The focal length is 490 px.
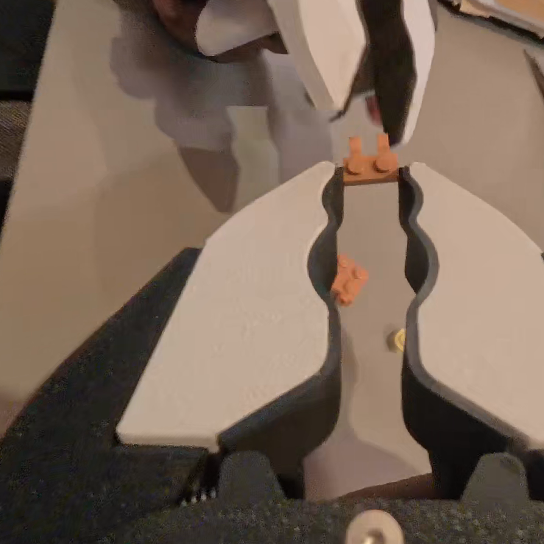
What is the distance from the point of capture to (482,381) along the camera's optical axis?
0.225 ft

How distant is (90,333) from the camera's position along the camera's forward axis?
17.4cm

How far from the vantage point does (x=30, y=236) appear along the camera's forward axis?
182 mm

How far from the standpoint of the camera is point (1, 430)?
0.518ft

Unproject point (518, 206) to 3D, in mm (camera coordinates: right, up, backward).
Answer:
(140, 37, -255)

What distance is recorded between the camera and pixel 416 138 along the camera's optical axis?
25.7cm

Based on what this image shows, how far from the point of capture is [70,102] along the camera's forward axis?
20.9 centimetres

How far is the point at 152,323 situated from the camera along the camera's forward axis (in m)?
0.086

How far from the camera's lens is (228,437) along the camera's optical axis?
69 mm

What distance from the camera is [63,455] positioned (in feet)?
0.231

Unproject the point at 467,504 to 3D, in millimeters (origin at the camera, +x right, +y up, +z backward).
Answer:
(23, -26, -57)
